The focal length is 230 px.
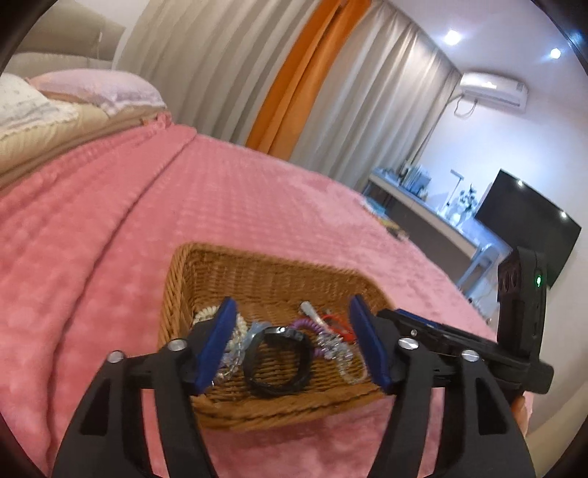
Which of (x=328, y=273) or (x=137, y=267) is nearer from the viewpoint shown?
(x=137, y=267)

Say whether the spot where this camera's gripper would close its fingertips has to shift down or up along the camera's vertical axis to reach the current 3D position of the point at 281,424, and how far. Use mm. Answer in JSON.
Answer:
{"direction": "down", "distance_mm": 84}

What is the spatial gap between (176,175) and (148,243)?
302mm

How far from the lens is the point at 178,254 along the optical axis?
20.3cm

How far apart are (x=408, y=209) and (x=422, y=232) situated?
0.344 meters

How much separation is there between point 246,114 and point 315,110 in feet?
2.011

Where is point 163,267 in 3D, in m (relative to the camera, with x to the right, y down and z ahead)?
(-0.165, 0.031, 0.251)

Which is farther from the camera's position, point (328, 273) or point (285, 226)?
point (285, 226)

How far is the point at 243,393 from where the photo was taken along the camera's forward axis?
6.44 inches

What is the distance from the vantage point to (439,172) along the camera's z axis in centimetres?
192.7

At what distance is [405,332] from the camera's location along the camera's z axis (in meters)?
0.157

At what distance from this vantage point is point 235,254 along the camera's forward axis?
251 millimetres

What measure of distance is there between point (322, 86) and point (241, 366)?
2.118 metres

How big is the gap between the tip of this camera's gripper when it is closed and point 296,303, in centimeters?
17.3

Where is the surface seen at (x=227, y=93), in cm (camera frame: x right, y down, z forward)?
(-51.6, -116.4, 142.8)

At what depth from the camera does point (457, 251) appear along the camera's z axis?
141.8cm

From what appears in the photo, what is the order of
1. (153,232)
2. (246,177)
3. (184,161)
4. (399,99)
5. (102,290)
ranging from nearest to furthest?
(102,290) → (153,232) → (184,161) → (246,177) → (399,99)

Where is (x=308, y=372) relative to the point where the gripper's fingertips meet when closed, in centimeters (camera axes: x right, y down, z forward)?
(1.4, 8.4, 5.3)

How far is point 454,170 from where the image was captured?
1767mm

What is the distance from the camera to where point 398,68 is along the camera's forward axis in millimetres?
1590

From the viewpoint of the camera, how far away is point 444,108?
6.103ft

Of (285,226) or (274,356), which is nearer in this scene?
(274,356)

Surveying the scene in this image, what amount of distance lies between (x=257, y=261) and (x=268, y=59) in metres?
1.827

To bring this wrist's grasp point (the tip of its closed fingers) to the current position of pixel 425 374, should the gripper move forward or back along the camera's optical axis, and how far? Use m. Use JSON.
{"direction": "back", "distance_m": 0.071}

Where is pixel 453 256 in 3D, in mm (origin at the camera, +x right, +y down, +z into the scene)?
(1252, 104, 1457)

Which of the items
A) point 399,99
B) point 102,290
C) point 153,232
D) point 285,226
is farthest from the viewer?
point 399,99
